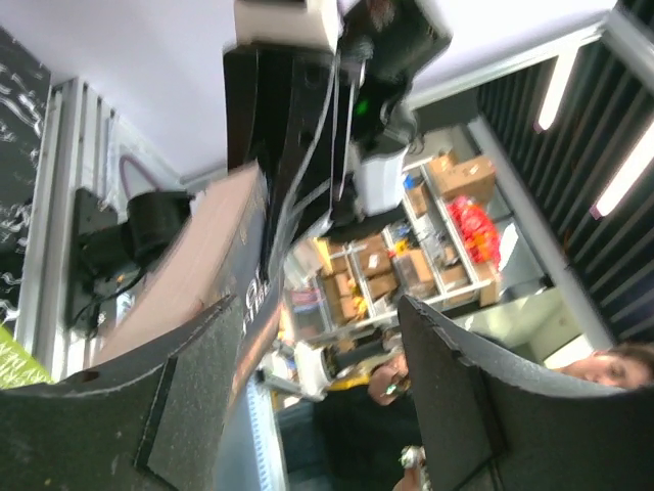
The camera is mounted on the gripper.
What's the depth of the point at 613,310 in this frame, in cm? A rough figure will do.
Approximately 382 centimetres.

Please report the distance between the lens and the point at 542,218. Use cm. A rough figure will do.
Approximately 431 centimetres.

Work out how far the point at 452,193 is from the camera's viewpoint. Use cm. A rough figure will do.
Approximately 417 centimetres.

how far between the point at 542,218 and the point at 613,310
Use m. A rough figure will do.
Approximately 1.14 metres.

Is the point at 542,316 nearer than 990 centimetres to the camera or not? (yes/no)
Yes.

